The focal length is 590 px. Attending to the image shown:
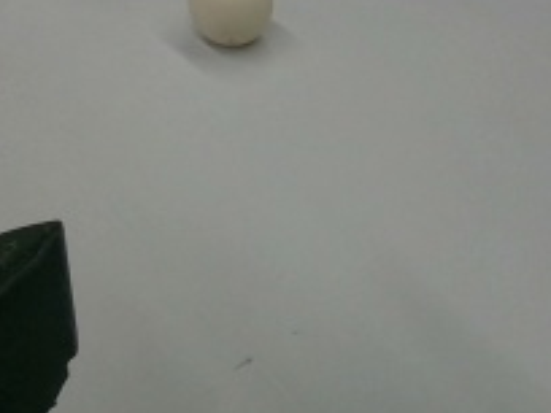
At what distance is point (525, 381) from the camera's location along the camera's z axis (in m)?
0.178

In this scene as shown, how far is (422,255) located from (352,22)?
0.503 feet

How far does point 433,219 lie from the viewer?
22.0 centimetres

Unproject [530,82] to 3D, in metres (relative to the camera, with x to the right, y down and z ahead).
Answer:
(0.128, -0.062, 0.287)

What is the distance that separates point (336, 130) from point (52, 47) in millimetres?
136

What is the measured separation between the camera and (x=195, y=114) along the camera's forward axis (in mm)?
249

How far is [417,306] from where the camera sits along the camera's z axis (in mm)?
194

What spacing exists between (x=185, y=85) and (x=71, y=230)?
0.090 metres

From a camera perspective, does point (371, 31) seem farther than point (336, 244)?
Yes

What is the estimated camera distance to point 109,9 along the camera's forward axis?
0.978 ft

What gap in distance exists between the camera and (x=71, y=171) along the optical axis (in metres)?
0.223

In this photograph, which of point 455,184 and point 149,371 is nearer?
point 149,371

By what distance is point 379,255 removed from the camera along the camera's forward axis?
20.7 centimetres

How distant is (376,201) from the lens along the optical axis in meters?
0.224

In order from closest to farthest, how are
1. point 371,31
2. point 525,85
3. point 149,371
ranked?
1. point 149,371
2. point 525,85
3. point 371,31

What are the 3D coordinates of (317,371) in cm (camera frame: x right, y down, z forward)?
(1.3, 4.9, 17.6)

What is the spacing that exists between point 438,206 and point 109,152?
12.9cm
